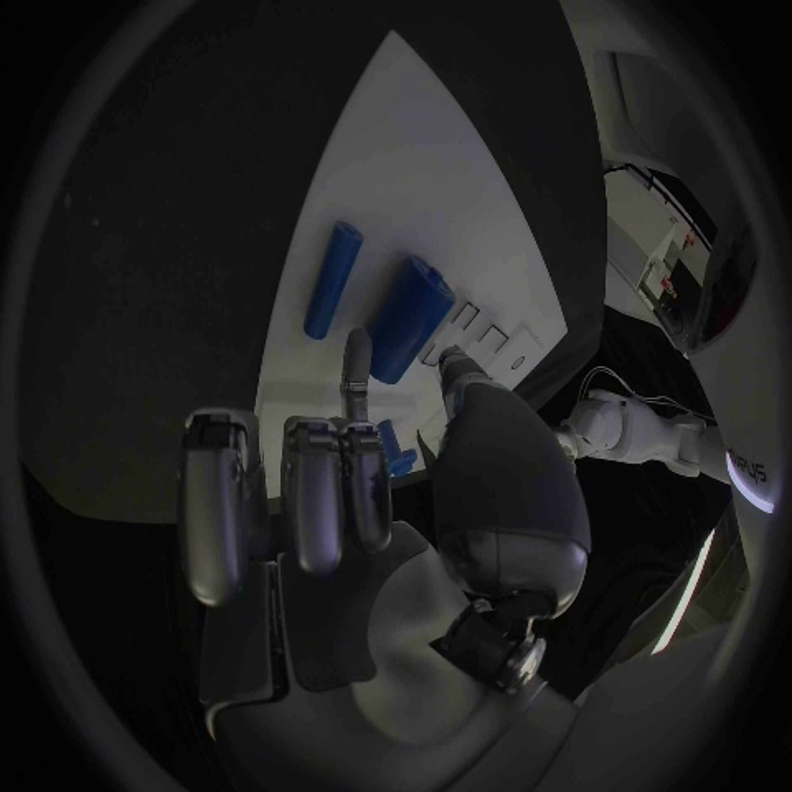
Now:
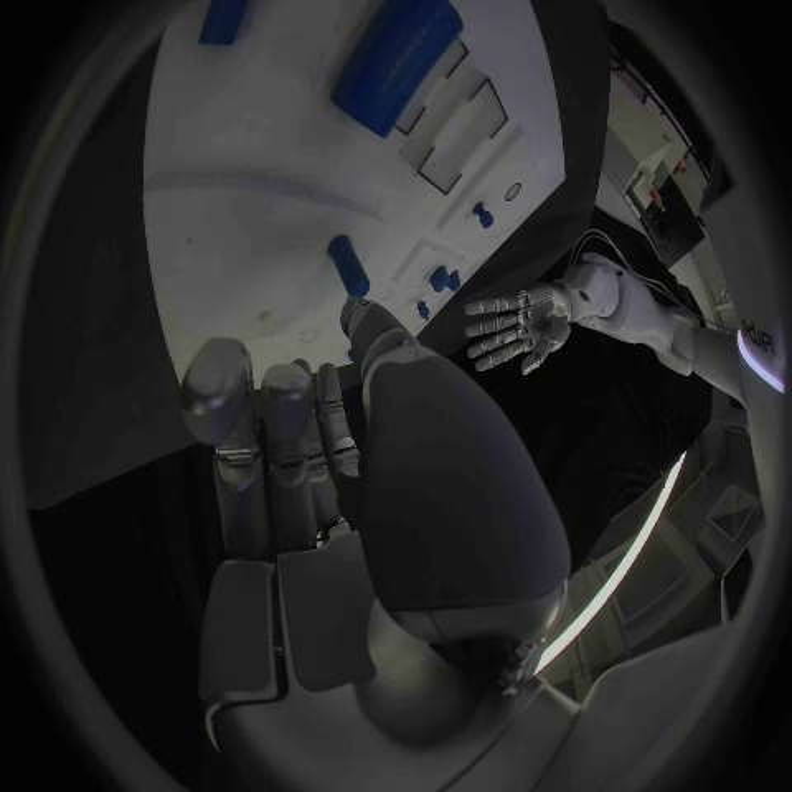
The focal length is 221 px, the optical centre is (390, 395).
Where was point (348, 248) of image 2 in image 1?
[390, 427]
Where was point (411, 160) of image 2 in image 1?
[437, 375]
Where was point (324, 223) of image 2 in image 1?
[376, 414]
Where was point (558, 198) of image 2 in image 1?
[562, 345]
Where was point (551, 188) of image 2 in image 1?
[554, 344]
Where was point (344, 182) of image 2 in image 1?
[390, 387]
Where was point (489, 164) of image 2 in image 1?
[496, 354]
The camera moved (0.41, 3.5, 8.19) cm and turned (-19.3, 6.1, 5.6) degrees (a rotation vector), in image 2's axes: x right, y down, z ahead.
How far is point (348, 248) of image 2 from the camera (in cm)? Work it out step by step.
In image 1: (390, 427)
Lens distortion: too large to triangulate
Estimated depth ≈ 13.7 cm
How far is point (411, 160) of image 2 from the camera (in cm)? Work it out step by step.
In image 1: (437, 375)
Lens distortion: small
Without the rotation = (437, 375) rotated by (19.3, -6.1, -5.6) degrees = (410, 292)
Parallax in y = 292 − 160 = 132 px
Pixels from centre = 292 − 395 = -103 px
Depth = (focal length × move down − pixels from centre × move ahead) / parallax = (221 × 3.5 − (-103) × 8.19) / 132 = (773.5 − (-843.57)) / 132 = 1617.07 / 132 = 12.3 cm
